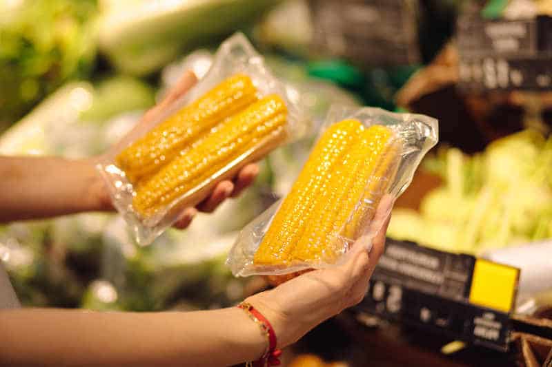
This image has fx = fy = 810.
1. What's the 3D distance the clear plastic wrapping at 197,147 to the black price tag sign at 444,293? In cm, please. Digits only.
28.1
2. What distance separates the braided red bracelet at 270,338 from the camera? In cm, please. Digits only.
63.1
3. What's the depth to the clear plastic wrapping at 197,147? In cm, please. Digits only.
80.9
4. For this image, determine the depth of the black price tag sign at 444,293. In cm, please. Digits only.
77.3
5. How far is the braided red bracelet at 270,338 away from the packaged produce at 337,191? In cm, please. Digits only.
15.0
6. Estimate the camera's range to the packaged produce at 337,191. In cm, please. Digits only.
70.9
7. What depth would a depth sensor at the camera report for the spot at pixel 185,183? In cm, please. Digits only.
79.4
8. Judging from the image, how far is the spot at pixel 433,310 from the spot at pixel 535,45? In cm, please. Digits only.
32.1
